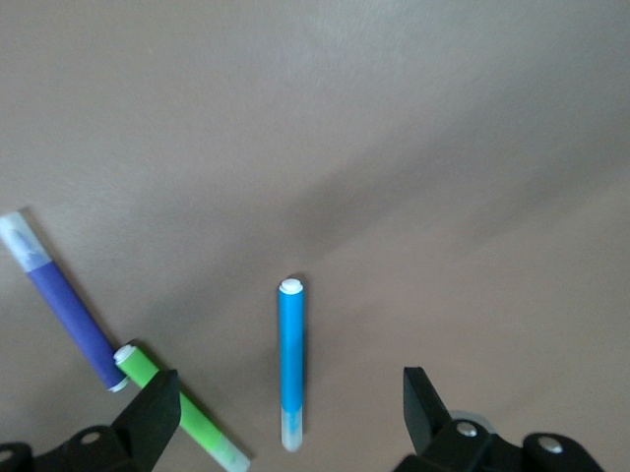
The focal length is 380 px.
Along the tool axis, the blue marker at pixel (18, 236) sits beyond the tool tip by 2.4 inches.
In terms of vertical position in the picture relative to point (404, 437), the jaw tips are further up.
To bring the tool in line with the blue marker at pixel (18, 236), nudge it left.
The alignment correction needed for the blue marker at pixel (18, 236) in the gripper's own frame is 6.3 inches to the left and 2.1 inches up.
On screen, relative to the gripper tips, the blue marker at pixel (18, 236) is higher.
